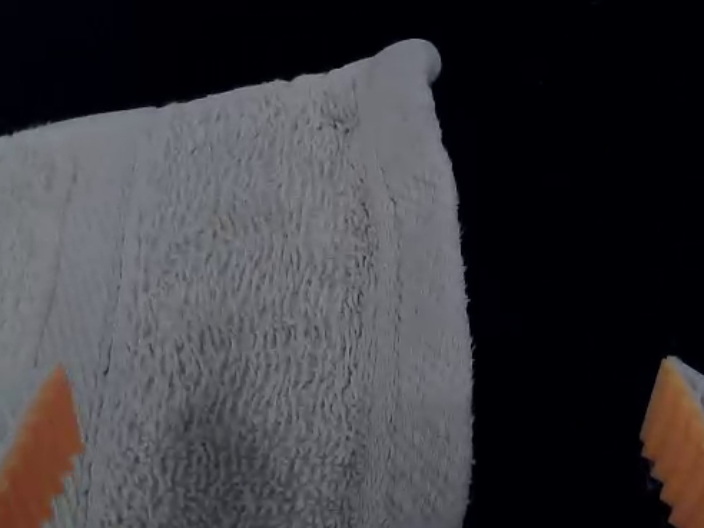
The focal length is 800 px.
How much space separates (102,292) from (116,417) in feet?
0.085

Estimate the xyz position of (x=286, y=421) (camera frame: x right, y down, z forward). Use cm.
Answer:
(-1.1, 2.6, 12.8)

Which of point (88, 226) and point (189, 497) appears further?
point (88, 226)

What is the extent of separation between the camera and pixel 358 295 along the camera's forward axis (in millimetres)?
134

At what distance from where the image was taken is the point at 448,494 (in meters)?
0.116

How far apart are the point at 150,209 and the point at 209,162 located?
0.049 feet

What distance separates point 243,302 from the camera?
0.454 ft

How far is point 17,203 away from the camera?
0.164 metres

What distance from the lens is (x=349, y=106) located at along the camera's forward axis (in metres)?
0.149

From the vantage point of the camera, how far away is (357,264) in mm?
136

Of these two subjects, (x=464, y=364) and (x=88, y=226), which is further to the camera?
(x=88, y=226)

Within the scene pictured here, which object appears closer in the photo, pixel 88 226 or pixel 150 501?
pixel 150 501

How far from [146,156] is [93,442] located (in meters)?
0.060

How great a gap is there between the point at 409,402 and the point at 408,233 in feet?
0.096

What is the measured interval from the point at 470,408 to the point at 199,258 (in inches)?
2.26

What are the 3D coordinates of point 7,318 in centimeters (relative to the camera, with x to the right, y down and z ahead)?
(-7.2, 1.2, 15.2)

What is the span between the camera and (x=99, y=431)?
0.136 metres

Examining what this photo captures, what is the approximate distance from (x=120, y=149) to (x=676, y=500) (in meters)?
0.128

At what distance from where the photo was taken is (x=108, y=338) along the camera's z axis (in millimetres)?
143

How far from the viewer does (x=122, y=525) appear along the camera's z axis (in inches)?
5.02

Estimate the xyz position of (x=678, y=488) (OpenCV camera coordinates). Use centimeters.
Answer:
(4.8, 3.3, 10.3)
